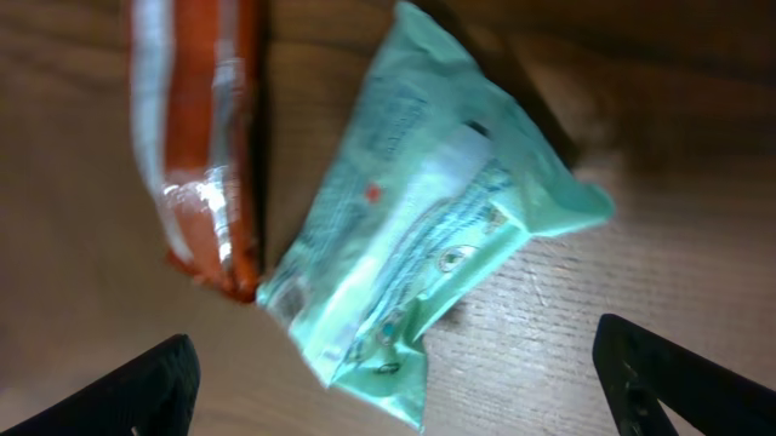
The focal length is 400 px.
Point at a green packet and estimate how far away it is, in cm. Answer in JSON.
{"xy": [451, 185], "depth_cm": 9.8}
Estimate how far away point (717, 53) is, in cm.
9.7
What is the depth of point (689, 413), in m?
0.067
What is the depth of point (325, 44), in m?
0.133
